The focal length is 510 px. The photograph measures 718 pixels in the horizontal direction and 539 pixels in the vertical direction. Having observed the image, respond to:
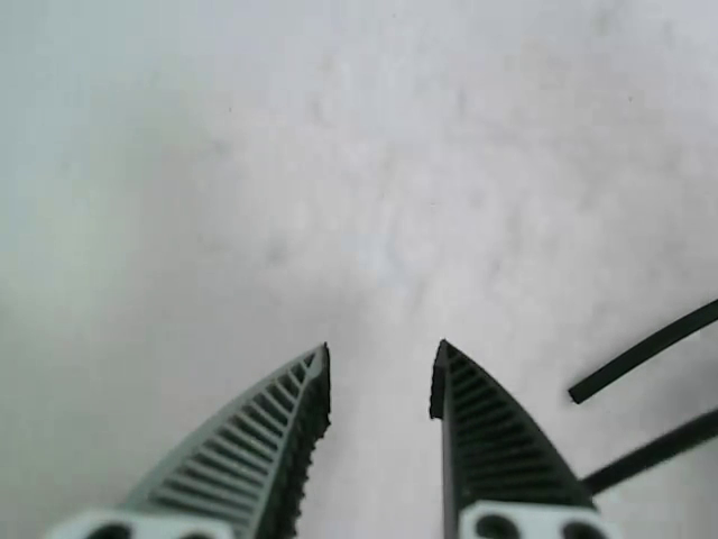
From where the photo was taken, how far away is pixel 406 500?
0.149 metres

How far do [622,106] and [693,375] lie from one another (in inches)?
3.11

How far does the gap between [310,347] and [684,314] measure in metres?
0.107

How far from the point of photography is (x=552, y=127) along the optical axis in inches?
6.02

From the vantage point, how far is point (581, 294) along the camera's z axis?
14.7 cm

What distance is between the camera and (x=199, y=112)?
170mm

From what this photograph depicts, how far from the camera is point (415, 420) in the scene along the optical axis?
15.1 centimetres

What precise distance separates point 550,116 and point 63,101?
0.162 metres

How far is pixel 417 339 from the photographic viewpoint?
0.153 metres

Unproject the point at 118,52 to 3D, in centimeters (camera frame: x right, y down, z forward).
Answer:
(-7.9, -7.3, 17.7)

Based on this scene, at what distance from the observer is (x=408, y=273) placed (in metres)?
0.155

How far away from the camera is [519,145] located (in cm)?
15.4

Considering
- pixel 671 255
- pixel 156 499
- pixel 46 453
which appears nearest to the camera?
pixel 156 499

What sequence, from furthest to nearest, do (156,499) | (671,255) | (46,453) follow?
1. (46,453)
2. (671,255)
3. (156,499)

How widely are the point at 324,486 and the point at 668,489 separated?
0.313ft

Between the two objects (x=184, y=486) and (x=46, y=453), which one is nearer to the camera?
(x=184, y=486)

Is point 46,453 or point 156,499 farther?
point 46,453

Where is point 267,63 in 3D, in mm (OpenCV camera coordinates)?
(-26, -66, 168)

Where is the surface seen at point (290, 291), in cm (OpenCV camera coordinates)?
(-1.8, 0.9, 16.0)

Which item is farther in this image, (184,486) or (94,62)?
(94,62)

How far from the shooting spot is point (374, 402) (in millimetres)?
153

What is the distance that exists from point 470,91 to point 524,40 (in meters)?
0.022

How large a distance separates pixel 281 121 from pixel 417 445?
10.9cm
